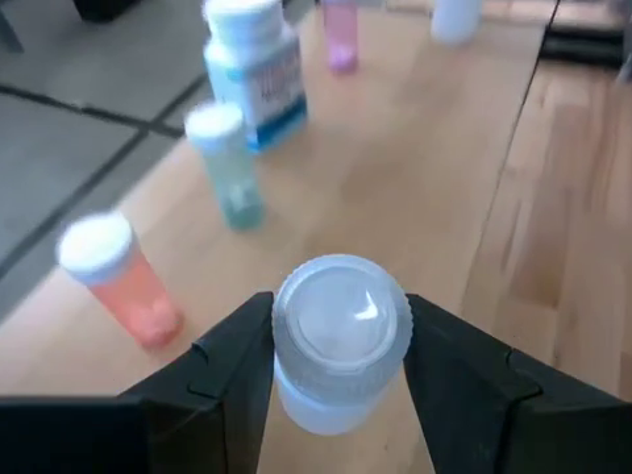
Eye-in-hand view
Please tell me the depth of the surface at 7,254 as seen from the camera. 159.2 centimeters
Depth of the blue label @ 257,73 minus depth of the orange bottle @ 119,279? 7.8 centimeters
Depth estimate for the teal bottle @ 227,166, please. 19.2 centimeters
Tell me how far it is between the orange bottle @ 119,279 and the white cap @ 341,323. 9.3 centimeters
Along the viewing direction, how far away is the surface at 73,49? 266.9 centimeters
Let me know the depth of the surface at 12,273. 153.1 centimeters
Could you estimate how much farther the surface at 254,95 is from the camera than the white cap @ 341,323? 13.8 centimeters
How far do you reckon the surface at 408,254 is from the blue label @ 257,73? 12.4 centimeters
